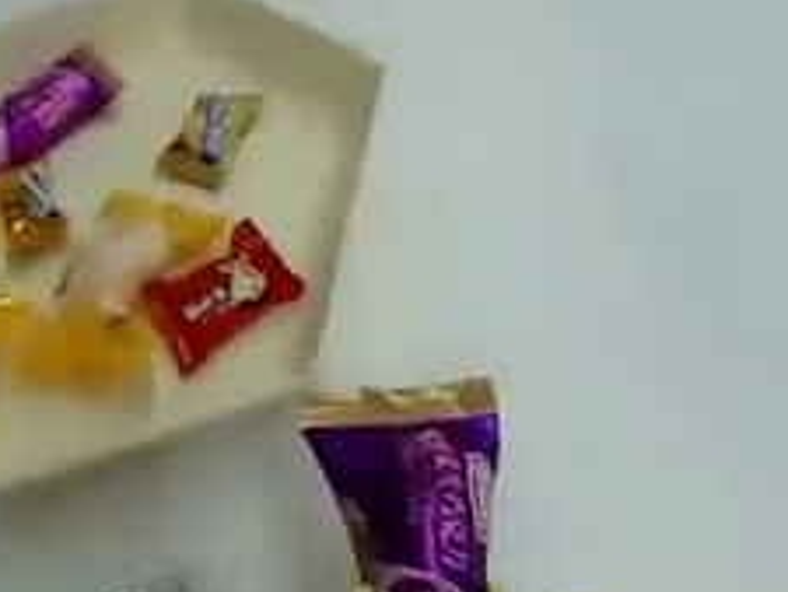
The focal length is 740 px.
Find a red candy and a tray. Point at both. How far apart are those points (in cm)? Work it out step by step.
Red candy: at (204, 306), depth ≈ 21.2 cm
Tray: at (183, 29), depth ≈ 28.4 cm
Offset across the image ≈ 12.1 cm
Depth offset = 28.4 − 21.2 = 7.2 cm
Distance = √(offset across the image² + depth offset²) = √(12.1² + 7.2²) = 14.1 cm
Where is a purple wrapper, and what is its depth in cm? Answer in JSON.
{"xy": [408, 457], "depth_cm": 13.3}
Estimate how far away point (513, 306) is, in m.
0.236
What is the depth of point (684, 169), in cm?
27.0
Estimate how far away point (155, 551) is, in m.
0.190
